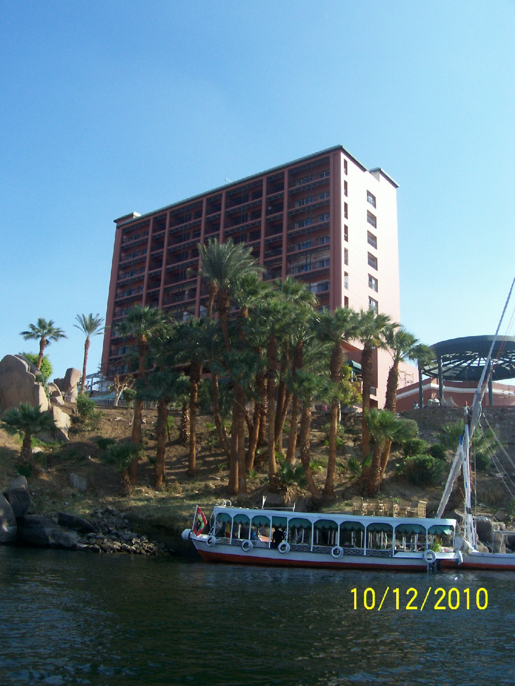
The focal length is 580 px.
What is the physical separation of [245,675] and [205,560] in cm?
2151

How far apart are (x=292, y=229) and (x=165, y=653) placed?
67851 mm

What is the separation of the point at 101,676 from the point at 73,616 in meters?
5.16

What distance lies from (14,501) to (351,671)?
102ft

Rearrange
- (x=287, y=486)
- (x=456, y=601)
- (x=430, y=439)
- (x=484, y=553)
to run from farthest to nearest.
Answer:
(x=430, y=439) > (x=287, y=486) > (x=484, y=553) > (x=456, y=601)

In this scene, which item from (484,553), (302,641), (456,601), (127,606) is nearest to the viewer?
(302,641)

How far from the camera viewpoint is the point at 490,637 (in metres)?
15.6

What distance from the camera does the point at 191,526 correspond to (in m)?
37.0

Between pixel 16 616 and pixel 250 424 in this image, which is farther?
pixel 250 424

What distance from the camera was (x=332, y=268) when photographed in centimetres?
6912

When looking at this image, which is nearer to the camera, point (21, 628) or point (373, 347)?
point (21, 628)

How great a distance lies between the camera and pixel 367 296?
7244 cm

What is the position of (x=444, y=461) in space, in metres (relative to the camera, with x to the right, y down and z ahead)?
(14.34, 9.07, 44.62)

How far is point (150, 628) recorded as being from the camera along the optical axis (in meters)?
15.0

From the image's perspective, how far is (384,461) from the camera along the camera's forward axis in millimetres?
39000

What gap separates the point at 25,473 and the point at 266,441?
18.3 meters

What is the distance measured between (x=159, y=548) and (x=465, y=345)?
110 feet

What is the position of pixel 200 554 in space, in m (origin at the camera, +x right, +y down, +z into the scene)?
(-3.25, 12.02, 33.12)

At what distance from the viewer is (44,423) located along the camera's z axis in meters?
40.8

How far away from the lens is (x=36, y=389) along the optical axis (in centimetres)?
4875

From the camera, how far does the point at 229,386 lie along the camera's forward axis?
4353 cm

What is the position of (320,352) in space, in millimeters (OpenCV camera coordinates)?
(4618, 695, 42688)

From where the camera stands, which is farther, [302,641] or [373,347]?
[373,347]
